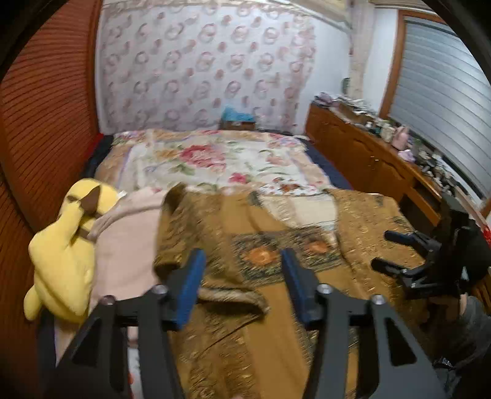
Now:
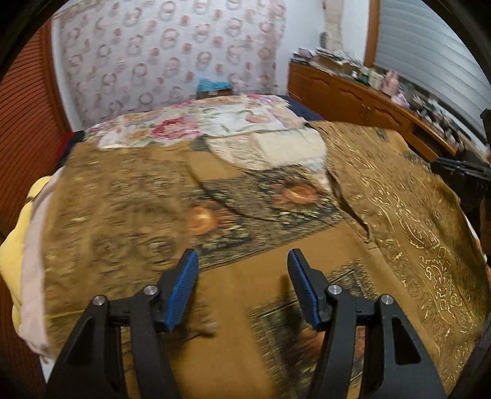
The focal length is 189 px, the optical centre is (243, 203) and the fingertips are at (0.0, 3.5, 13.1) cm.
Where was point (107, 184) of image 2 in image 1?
[201, 221]
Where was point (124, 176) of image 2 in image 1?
[211, 217]
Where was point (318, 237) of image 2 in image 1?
[326, 273]
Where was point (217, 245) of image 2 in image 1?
[272, 272]
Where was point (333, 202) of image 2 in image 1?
[336, 253]
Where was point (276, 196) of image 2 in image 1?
[304, 247]
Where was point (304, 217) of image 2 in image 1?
[319, 261]
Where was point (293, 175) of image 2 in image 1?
[315, 234]
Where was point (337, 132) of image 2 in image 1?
[346, 200]
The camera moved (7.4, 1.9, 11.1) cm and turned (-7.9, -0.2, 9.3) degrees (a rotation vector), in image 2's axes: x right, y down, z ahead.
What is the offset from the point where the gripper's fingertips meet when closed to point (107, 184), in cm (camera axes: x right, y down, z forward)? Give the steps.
Match in image 1: (201, 221)
Lens distortion: too large to triangulate
Depth by eye ≈ 14.8 cm
Right of the camera ≈ -13.1 cm
Down from the camera ≈ -1.9 cm
From the fingertips = (right, down, depth) − fingertips = (-13.1, -1.9, 14.8) − (0.0, 3.5, 13.1) = (-13.1, -5.4, 1.7) cm
Between the fingers? no
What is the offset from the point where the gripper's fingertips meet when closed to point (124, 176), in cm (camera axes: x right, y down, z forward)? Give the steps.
Match in image 1: (211, 217)
Lens distortion: too large to triangulate
Depth by eye ≈ 16.4 cm
Right of the camera ≈ -12.1 cm
Down from the camera ≈ -2.8 cm
From the fingertips = (right, down, depth) − fingertips = (-12.1, -2.8, 16.4) − (0.0, 3.5, 13.1) = (-12.1, -6.3, 3.3) cm
Between the fingers? no
